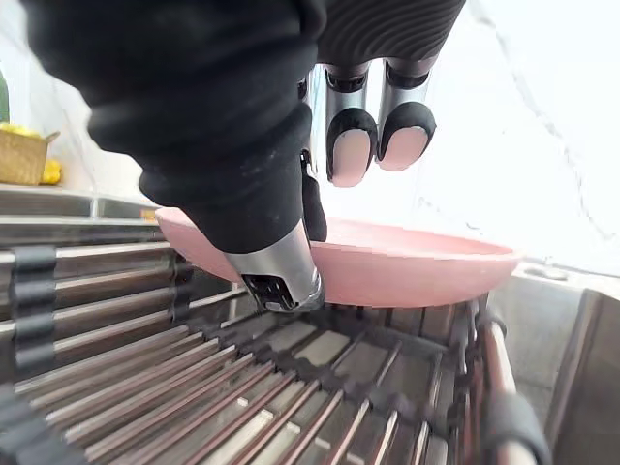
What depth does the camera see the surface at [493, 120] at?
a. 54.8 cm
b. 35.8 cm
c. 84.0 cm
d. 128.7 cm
b. 35.8 cm
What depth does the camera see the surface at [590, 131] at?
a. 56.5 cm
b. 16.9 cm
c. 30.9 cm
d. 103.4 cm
c. 30.9 cm
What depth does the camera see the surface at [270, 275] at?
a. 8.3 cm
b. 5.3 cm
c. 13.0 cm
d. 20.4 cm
a. 8.3 cm
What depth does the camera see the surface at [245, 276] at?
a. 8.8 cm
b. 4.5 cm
a. 8.8 cm
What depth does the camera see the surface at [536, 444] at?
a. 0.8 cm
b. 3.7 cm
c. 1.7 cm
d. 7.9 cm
d. 7.9 cm
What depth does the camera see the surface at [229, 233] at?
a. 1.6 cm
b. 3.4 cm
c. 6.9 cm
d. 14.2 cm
c. 6.9 cm
